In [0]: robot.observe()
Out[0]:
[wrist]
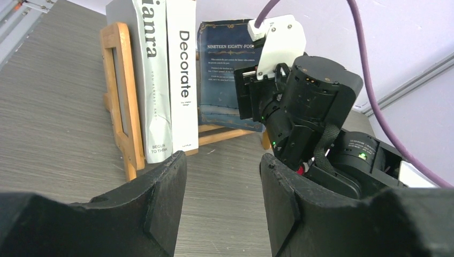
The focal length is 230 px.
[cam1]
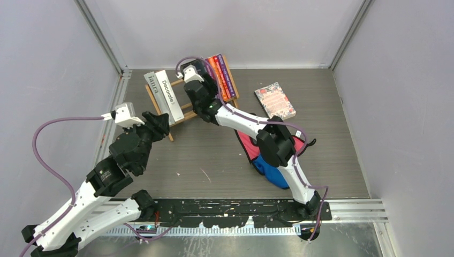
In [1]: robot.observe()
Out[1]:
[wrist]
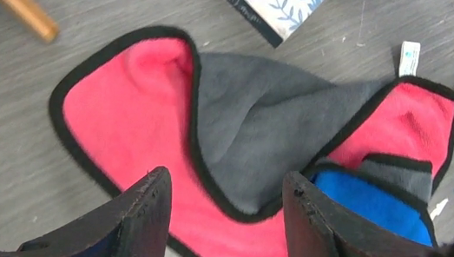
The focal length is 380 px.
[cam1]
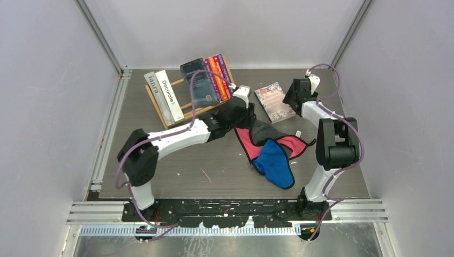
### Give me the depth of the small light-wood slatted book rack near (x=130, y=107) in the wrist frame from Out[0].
Roughly 0.298 m from the viewpoint.

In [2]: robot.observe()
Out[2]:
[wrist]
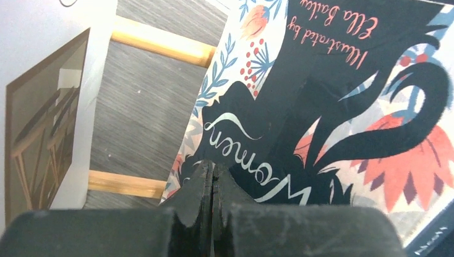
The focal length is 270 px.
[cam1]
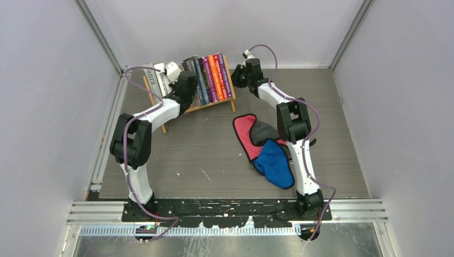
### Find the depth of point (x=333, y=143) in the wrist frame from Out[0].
That's 0.261 m.

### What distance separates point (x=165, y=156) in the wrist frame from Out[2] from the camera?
The depth is 0.266 m.

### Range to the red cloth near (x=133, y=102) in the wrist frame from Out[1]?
About 0.275 m from the camera.

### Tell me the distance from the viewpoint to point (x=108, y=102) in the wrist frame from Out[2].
Somewhere near 0.258 m.

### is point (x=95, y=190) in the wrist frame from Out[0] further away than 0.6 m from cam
No.

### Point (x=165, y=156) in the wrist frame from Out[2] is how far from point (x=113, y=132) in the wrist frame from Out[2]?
I'd say 0.054 m.

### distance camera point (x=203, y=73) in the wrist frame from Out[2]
0.308 m from the camera.

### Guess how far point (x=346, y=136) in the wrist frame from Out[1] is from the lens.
0.304 m.

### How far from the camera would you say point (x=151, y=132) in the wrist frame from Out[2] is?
It's roughly 0.266 m from the lens.

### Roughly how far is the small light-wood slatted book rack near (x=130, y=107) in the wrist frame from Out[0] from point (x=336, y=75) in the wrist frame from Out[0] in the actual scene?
Straight line: 0.243 m.

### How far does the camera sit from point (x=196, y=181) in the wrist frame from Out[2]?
Maybe 0.111 m.

